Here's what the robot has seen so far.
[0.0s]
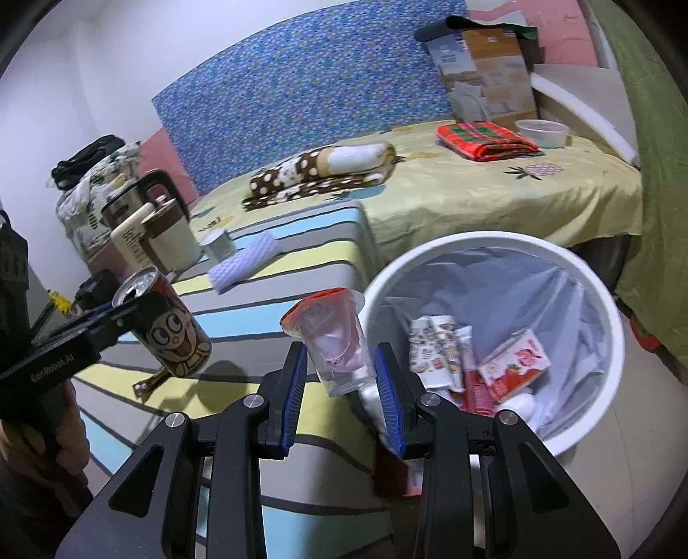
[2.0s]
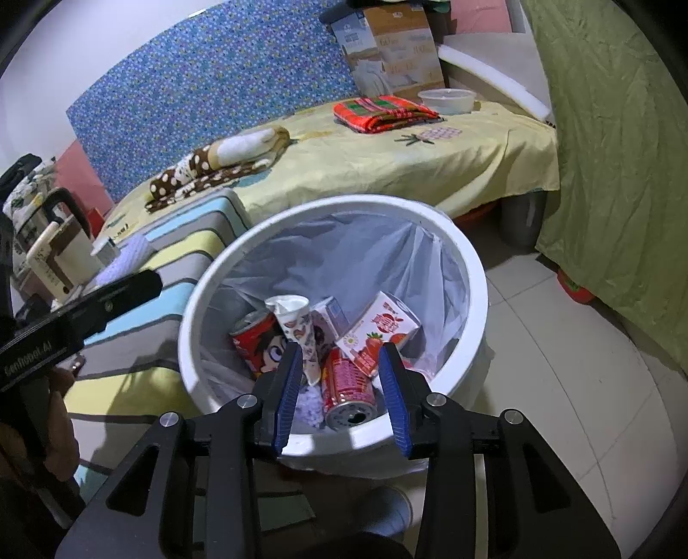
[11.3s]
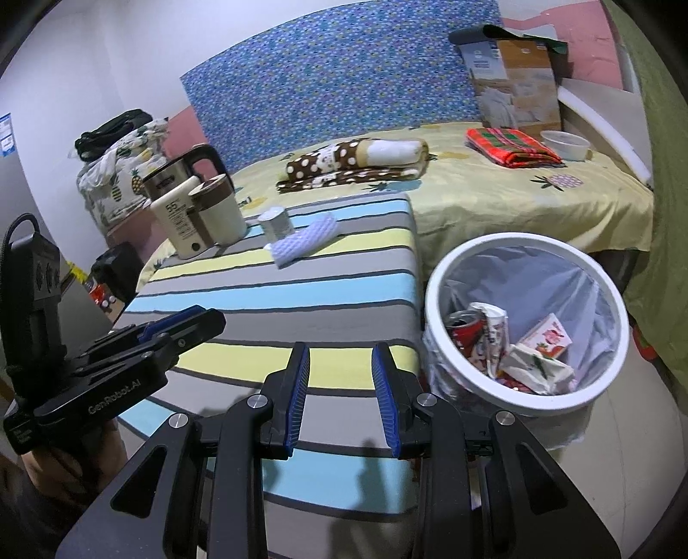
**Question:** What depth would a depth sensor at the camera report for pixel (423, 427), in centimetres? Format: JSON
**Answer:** {"result_cm": 6.9}

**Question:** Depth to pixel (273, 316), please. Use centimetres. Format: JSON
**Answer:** {"result_cm": 31.4}

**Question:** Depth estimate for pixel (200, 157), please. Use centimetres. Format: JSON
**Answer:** {"result_cm": 48.1}

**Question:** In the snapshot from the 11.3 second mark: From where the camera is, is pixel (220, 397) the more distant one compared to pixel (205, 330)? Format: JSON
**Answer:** {"result": true}

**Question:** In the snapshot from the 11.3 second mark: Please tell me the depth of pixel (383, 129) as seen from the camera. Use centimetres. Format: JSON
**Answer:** {"result_cm": 129.0}

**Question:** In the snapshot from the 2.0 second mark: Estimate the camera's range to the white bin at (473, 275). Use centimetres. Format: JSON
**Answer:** {"result_cm": 16.0}

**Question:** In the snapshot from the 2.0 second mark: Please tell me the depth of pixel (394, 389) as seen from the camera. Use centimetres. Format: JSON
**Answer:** {"result_cm": 8.9}

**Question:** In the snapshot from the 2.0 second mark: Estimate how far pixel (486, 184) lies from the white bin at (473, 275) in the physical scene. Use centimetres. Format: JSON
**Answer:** {"result_cm": 52.6}

